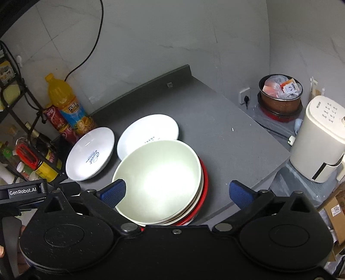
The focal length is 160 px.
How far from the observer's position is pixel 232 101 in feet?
2.68

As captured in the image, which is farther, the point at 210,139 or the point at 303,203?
the point at 210,139

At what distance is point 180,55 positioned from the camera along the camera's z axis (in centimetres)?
54.3

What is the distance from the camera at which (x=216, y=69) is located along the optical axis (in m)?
0.65

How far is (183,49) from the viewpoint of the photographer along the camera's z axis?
53.0 centimetres

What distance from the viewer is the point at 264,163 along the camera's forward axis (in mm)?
293

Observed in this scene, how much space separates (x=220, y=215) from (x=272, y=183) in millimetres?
362

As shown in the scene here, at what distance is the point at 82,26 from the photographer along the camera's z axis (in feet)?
1.07

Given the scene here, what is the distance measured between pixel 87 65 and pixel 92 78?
5.2cm

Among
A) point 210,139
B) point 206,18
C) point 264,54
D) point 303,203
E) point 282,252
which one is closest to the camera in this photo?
point 282,252

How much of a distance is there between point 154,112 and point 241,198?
0.44 m

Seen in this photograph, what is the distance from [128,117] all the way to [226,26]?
551mm

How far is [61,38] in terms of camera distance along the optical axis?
1.046 feet

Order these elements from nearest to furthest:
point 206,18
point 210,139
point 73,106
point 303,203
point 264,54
point 303,203 → point 210,139 → point 73,106 → point 206,18 → point 264,54

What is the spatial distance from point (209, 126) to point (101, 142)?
0.33m

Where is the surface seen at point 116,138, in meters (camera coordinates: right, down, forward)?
(-0.195, -0.015, 0.474)

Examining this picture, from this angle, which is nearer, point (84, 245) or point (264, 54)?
point (84, 245)

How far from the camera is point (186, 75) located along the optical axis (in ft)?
1.93

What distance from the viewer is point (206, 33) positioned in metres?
0.52

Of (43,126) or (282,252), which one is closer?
(282,252)

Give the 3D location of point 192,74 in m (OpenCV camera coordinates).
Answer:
(0.061, -0.282, 0.618)

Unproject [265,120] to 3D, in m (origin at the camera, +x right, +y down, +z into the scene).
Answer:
(0.400, -0.104, 0.651)

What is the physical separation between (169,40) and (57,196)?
22.75 inches
